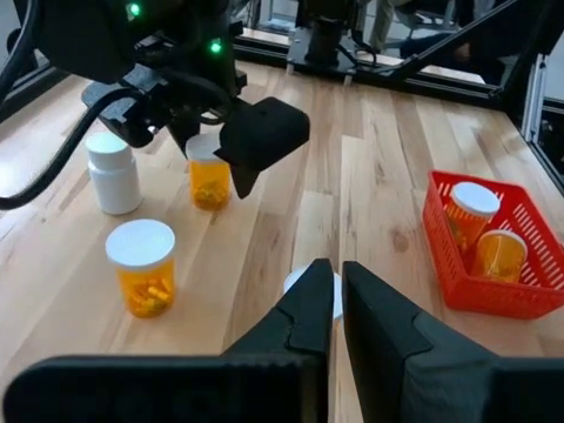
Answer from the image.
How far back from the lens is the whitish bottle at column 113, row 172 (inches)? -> about 14 inches
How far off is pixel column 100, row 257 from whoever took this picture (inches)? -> about 13 inches
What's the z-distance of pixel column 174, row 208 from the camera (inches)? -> about 15 inches
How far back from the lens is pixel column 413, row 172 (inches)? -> about 20 inches
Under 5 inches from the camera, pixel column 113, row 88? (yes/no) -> no
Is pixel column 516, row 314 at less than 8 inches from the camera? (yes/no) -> no
